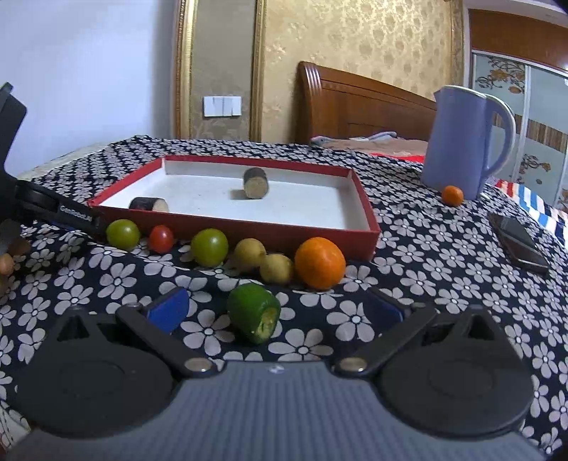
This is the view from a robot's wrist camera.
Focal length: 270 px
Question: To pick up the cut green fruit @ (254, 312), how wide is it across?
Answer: The cut green fruit @ (254, 312): about 3.5 cm.

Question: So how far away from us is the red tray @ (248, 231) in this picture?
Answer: 23.9 cm or so.

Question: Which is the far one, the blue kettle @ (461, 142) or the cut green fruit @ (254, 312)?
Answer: That would be the blue kettle.

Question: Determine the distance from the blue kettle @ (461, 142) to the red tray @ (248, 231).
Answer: About 47.0 cm apart.

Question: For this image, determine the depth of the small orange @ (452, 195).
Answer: It's roughly 39.4 cm from the lens.

